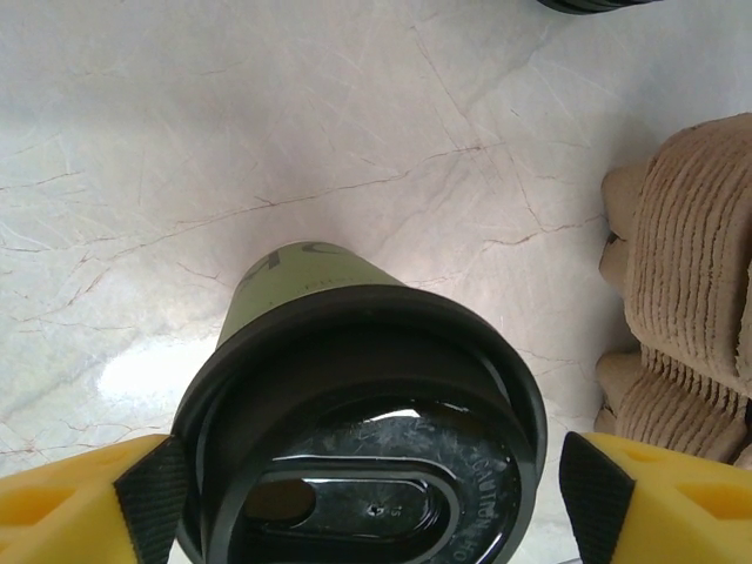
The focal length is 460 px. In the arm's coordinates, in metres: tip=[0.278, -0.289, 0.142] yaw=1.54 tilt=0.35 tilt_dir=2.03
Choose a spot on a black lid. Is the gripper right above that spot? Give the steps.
Black lid: pixel (353, 388)
Spot straight below the gripper: (373, 458)
Error right in the image ≈ -0.005 m
Error up in the image ≈ 0.018 m
Image right, in the arm's axes = (cos(yaw), sin(yaw)) = (cos(1.54), sin(1.54)) = (0.031, 1.000)
Image up, in the arm's axes = (-sin(yaw), cos(yaw)) = (-1.000, 0.031)
Move = error right × image right + error up × image up = -0.005 × (0.031, 1.000) + 0.018 × (-1.000, 0.031) = (-0.018, -0.004) m
Target = tip + move = (0.278, -0.289) + (-0.018, -0.004) = (0.260, -0.293) m
Length of the move = √((-0.018)² + (-0.004)²) = 0.018 m
Lined up (within 0.02 m)? 0.018 < 0.02, so yes
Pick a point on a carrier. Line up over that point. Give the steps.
Carrier: pixel (693, 282)
Spot straight below the gripper: (373, 458)
Error right in the image ≈ 0.140 m
Error up in the image ≈ 0.011 m
Image right, in the arm's axes = (cos(yaw), sin(yaw)) = (cos(1.54), sin(1.54)) = (0.031, 1.000)
Image up, in the arm's axes = (-sin(yaw), cos(yaw)) = (-1.000, 0.031)
Move = error right × image right + error up × image up = 0.140 × (0.031, 1.000) + 0.011 × (-1.000, 0.031) = (-0.007, 0.140) m
Target = tip + move = (0.278, -0.289) + (-0.007, 0.140) = (0.271, -0.149) m
Length of the move = √((-0.007)² + 0.140²) = 0.140 m
Lined up before moving (within 0.02 m)? 0.140 ≥ 0.02, so no
